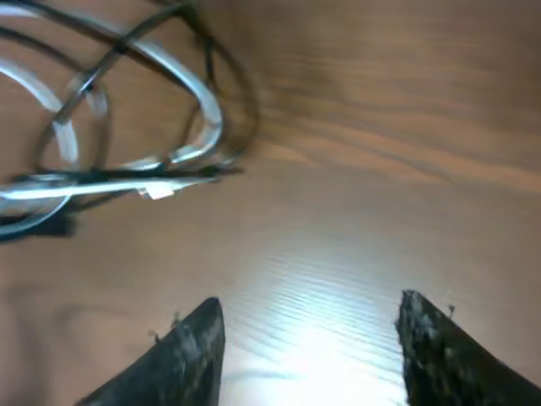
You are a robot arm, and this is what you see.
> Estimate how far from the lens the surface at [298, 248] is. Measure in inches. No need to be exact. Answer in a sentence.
The photo places the surface at [298, 248] at a depth of 12 inches.
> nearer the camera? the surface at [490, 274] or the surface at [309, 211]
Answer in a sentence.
Depth-wise, of the surface at [490, 274] and the surface at [309, 211], the nearer is the surface at [490, 274].
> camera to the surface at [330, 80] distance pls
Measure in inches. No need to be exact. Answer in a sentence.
The camera sees the surface at [330, 80] at a depth of 12 inches.
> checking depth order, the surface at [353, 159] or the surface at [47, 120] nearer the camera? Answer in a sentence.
Of the surface at [353, 159] and the surface at [47, 120], nearest the camera position is the surface at [353, 159].
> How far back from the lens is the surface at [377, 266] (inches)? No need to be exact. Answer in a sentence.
Relative to the camera, the surface at [377, 266] sits at a depth of 11 inches.
